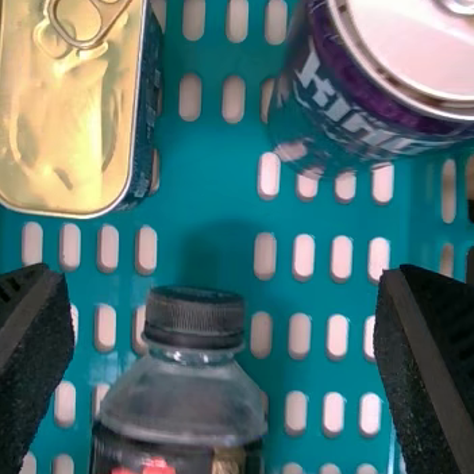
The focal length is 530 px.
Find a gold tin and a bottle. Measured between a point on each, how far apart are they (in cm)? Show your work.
Gold tin: at (60, 79), depth ≈ 19.5 cm
Bottle: at (176, 458), depth ≈ 18.2 cm
Offset across the image ≈ 14.3 cm
Depth offset = 19.5 − 18.2 = 1.3 cm
Straight-line distance = √(offset across the image² + depth offset²) = √(14.3² + 1.3²) = 14.4 cm
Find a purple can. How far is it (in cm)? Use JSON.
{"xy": [367, 93], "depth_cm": 10.1}
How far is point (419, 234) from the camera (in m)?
0.24
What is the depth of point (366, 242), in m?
0.25
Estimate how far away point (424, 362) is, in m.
0.09
